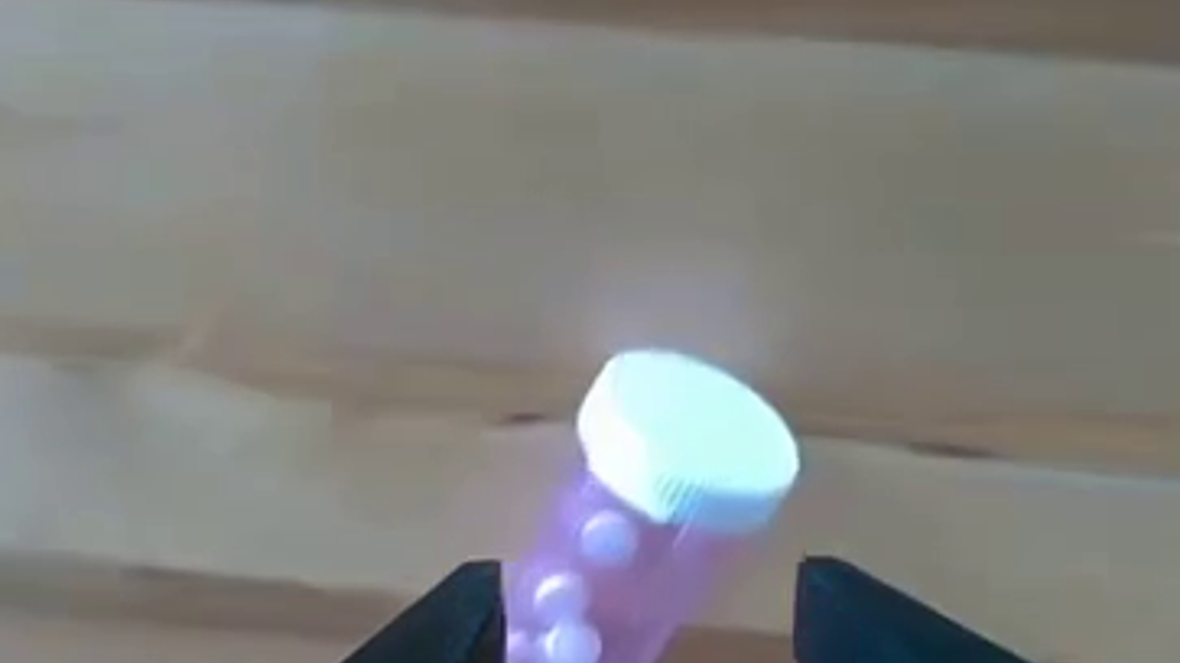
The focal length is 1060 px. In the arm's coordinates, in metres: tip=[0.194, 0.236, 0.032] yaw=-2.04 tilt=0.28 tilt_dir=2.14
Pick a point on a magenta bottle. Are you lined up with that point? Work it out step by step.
Magenta bottle: at (625, 567)
Spot straight below the gripper: (688, 409)
Gap right in the image ≈ -0.007 m
Gap up in the image ≈ -0.026 m
Image right, in the arm's axes = (cos(yaw), sin(yaw)) = (cos(-2.04), sin(-2.04)) = (-0.452, -0.892)
Image up, in the arm's axes = (-sin(yaw), cos(yaw)) = (0.892, -0.452)
Move = gap right × image right + gap up × image up = -0.007 × (-0.452, -0.892) + (-0.026) × (0.892, -0.452) = (-0.020, 0.018) m
Goal = tip + move = (0.194, 0.236) + (-0.020, 0.018) = (0.174, 0.254) m
Distance to move = √((-0.020)² + 0.018²) = 0.027 m
Lined up (within 0.02 m)? 0.027 ≥ 0.02, so no
